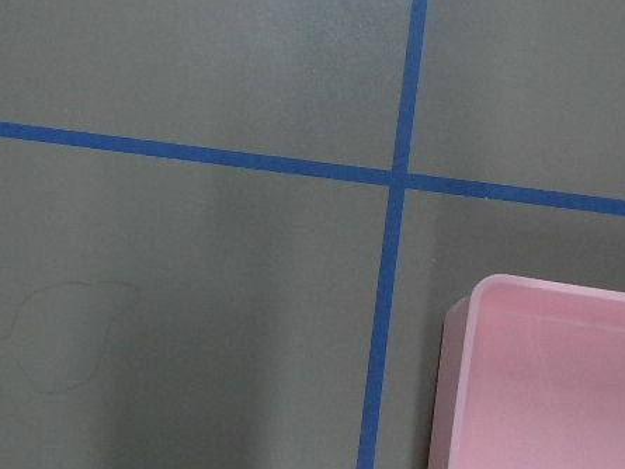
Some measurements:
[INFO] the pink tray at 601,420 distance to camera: 398 mm
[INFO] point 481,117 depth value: 427 mm
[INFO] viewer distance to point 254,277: 412 mm
